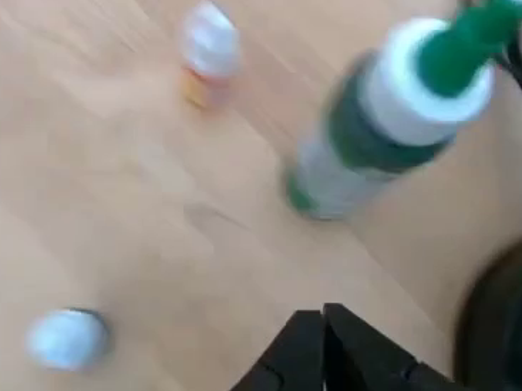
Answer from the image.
Keeping the tiny bottle located at [70, 337] where it is, which way must the green-tipped bottle located at [380, 127] be moved to reach it, right or left?
(A) left
(B) right
Answer:
(A) left
Moving the green-tipped bottle located at [380, 127] toward the tiny bottle located at [70, 337]: up or down, as seen in the picture?
(A) down
(B) up
Answer:
(A) down
